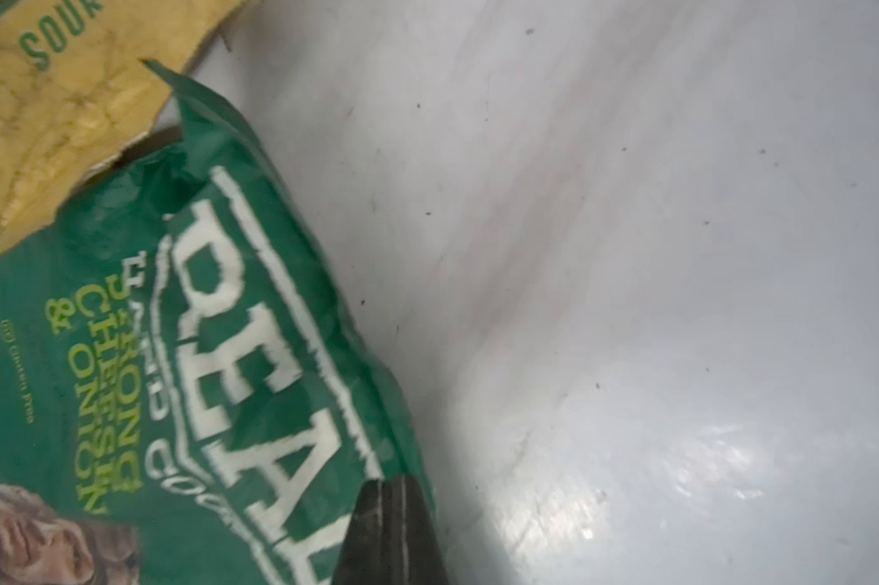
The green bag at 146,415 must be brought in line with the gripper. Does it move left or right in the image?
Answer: right
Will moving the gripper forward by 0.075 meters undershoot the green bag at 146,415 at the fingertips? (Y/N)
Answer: N.
